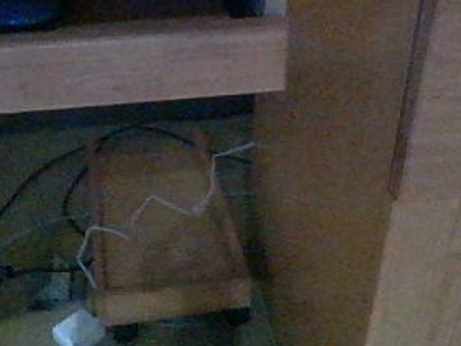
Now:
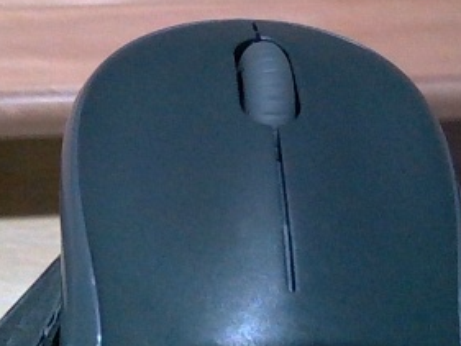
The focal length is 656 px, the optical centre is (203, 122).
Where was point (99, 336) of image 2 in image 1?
moved
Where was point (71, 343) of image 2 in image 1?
on the gripper
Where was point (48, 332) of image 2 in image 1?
on the gripper
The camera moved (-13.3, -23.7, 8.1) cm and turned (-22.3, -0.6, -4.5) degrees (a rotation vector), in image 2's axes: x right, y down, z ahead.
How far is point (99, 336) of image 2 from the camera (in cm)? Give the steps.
Same point in image 1: it moved, so can't triangulate
Depth by eye ≈ 7.3 cm
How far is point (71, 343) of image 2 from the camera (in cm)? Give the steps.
Same point in image 1: it moves with the camera, so can't triangulate
Depth by eye ≈ 7.5 cm
